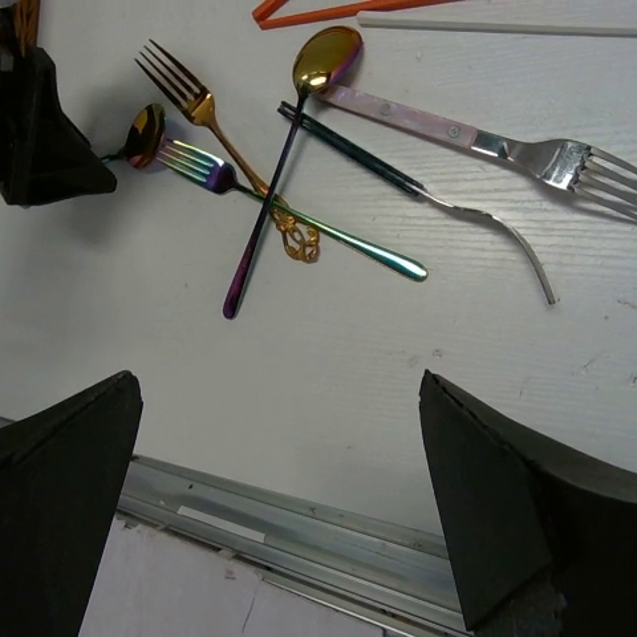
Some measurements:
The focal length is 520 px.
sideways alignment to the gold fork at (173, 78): left 9.4 centimeters
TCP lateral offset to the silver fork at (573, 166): right 14.4 centimeters
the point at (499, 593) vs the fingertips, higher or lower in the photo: lower
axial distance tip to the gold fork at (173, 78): 31.3 centimeters
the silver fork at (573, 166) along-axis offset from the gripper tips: 14.9 centimeters
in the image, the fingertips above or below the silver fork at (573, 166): below
